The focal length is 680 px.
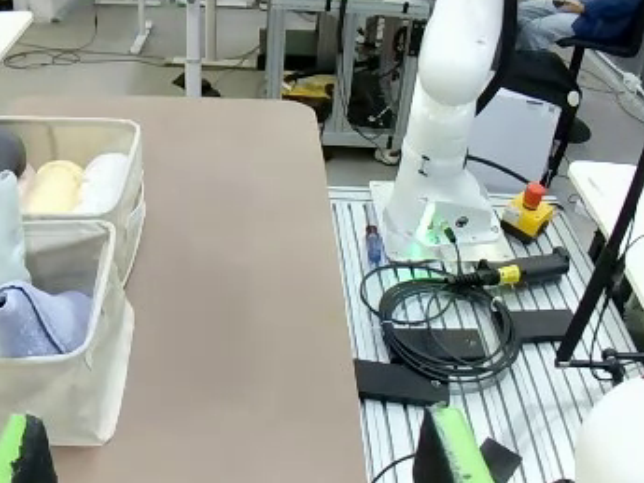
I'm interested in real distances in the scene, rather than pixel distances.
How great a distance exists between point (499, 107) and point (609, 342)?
4.994 feet

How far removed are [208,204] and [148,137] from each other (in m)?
0.23

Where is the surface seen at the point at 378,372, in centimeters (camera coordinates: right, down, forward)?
(8.2, 18.5, 95.4)

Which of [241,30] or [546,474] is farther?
[241,30]

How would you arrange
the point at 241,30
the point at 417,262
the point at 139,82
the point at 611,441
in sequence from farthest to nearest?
the point at 241,30
the point at 139,82
the point at 417,262
the point at 611,441

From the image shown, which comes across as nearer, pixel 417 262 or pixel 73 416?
pixel 73 416

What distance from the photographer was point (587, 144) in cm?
313.7

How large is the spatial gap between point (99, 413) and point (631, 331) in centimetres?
90.0

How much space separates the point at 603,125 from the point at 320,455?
124.45 inches

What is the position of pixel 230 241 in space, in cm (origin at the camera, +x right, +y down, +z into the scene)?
(-12.6, 0.0, 93.2)

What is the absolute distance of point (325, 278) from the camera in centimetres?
89.5

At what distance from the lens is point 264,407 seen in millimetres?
719

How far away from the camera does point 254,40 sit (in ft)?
12.30

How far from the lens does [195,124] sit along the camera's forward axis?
3.875 feet

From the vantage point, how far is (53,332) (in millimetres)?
589

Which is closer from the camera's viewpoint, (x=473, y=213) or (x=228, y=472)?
(x=228, y=472)

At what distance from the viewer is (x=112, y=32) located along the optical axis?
3835mm

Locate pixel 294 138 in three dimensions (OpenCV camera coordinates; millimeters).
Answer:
(-47, -179, 1174)

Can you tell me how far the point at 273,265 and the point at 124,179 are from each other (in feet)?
0.76

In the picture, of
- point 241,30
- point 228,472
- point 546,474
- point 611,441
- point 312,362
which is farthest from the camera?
point 241,30

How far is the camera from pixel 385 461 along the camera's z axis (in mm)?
846

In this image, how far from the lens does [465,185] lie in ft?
3.81

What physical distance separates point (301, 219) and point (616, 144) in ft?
8.91
